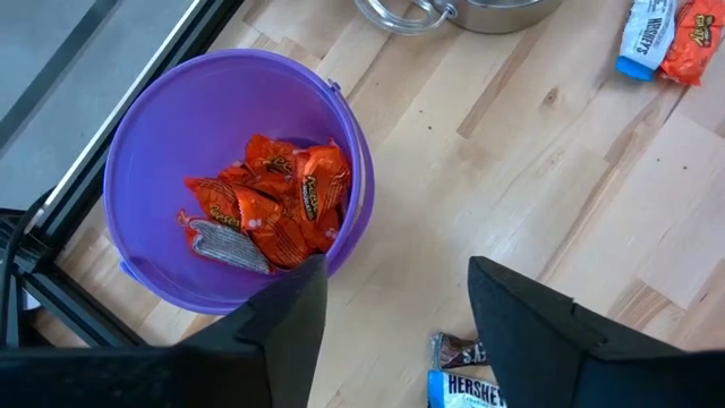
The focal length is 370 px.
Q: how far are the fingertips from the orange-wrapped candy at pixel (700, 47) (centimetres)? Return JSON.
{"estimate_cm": 32.4}

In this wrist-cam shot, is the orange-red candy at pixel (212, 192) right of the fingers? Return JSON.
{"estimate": false}

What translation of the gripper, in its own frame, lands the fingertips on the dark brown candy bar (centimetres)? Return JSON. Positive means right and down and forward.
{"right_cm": 5.7, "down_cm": 13.8, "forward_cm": 12.2}

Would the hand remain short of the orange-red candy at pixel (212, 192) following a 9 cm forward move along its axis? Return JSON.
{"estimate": true}

